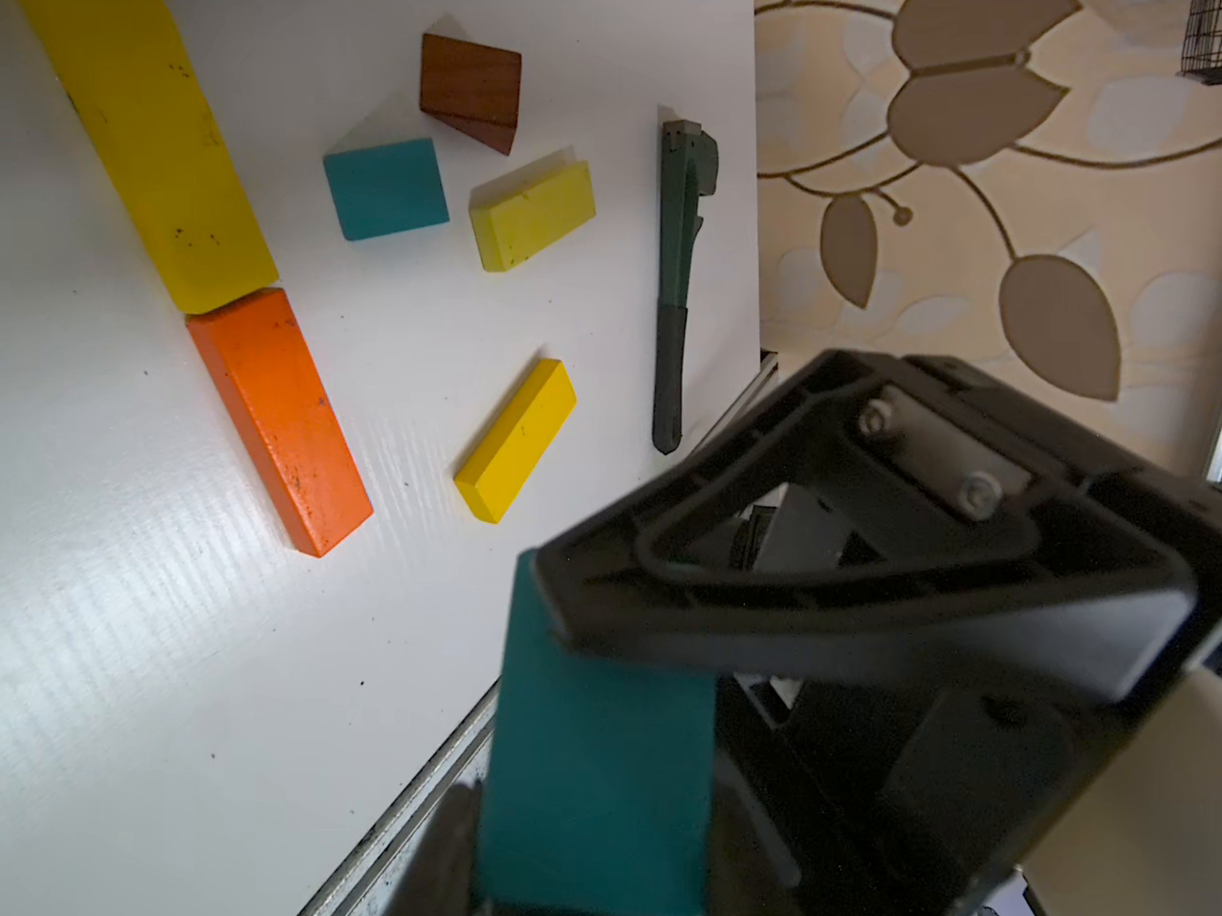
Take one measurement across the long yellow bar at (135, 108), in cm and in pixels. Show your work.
Real size ~ 3.1 cm
Edge pixels: (88, 131), (196, 80)
Size in pixels = sqrt((196 - 88)**2 + (131 - 80)**2) = 119 px
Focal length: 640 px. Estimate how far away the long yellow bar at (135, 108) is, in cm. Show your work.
Distance from the camera = focal length * real size / size in pixels = 640 * 3.1 / 119 = 16.7 cm
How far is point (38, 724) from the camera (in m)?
0.184
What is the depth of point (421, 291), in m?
0.283
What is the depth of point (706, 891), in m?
0.078
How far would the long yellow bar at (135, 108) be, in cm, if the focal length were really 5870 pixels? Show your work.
Distance from the camera = focal length * real size / size in pixels = 5870 * 3.1 / 119 = 152.9 cm
